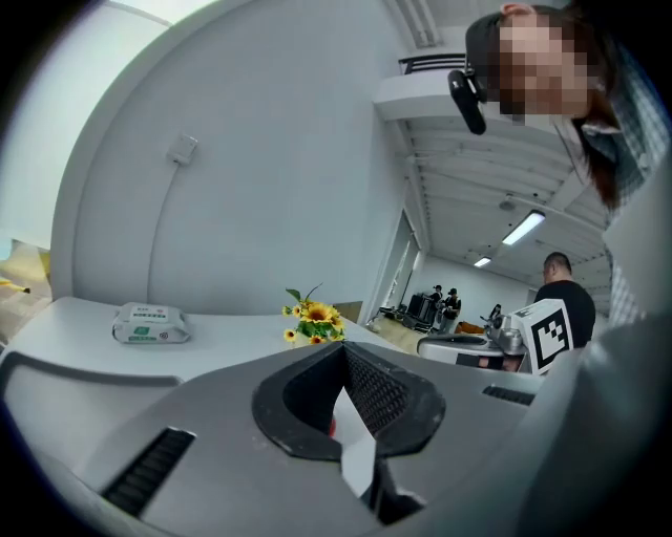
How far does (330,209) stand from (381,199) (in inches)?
30.91

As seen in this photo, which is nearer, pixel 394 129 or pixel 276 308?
pixel 276 308

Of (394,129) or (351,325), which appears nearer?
(351,325)

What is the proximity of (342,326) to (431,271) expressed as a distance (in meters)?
4.43

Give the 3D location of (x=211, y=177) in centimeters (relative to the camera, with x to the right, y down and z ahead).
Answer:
(-45.0, -31.4, 42.2)

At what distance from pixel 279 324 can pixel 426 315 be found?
4298 millimetres

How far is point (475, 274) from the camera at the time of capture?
3526mm

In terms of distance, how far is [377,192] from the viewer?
54.47 inches

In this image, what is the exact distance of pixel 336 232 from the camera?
1062mm

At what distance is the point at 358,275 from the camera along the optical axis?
1.50 meters

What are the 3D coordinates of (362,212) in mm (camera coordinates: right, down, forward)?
(193, -452, 1263)

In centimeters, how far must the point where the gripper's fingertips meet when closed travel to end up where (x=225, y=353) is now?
39.4

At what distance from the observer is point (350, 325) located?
802mm

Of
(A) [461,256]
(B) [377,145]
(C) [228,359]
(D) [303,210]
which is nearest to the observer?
(C) [228,359]

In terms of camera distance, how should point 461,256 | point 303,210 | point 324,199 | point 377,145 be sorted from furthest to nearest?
point 461,256 > point 377,145 > point 324,199 > point 303,210

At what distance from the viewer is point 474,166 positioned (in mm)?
1381

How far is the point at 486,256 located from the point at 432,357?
4719mm

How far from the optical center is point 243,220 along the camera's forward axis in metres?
0.56

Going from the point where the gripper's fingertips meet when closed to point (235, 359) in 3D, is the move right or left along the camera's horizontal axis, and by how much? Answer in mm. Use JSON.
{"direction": "left", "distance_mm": 263}

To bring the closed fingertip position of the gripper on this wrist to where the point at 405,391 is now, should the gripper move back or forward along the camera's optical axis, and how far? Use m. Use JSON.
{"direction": "back", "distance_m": 0.057}

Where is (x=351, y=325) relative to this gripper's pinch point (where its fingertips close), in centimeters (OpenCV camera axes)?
(5.4, 26.1, 69.7)

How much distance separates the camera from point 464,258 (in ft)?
11.92

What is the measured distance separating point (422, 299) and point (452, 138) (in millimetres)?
3703

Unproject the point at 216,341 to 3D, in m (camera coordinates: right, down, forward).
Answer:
(-0.333, 0.203, 0.342)

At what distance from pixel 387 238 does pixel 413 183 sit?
0.97 m

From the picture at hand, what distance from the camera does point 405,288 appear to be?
4169mm

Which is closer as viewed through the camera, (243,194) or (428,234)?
(243,194)
